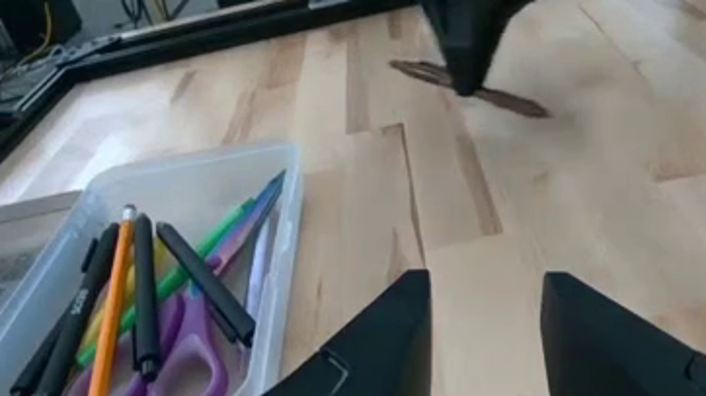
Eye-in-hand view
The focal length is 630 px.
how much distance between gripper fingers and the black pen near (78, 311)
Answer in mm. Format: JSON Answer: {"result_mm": 284}
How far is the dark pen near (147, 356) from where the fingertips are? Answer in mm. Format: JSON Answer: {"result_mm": 224}
